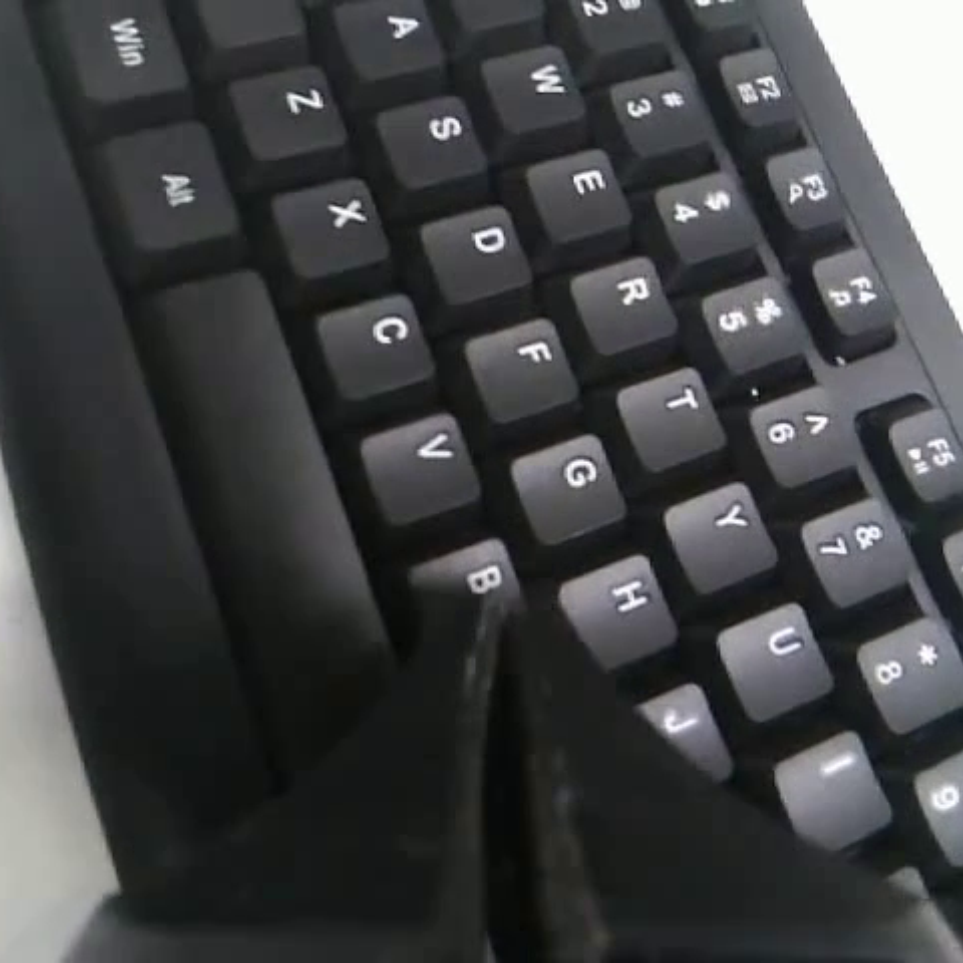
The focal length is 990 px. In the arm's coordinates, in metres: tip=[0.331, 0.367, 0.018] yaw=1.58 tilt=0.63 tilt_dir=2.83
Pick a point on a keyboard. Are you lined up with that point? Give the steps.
Keyboard: at (510, 259)
Spot straight below the gripper: (476, 713)
Offset right in the picture ≈ 0.005 m
Offset up in the picture ≈ 0.066 m
Picture right, in the arm's axes = (cos(yaw), sin(yaw)) = (cos(1.58), sin(1.58)) = (-0.009, 1.000)
Picture up, in the arm's axes = (-sin(yaw), cos(yaw)) = (-1.000, -0.009)
Move = offset right × picture right + offset up × picture up = 0.005 × (-0.009, 1.000) + 0.066 × (-1.000, -0.009) = (-0.066, 0.004) m
New position = tip + move = (0.331, 0.367) + (-0.066, 0.004) = (0.265, 0.371) m
Length of the move = √((-0.066)² + 0.004²) = 0.066 m
Lined up (within 0.02 m)? 0.066 ≥ 0.02, so no
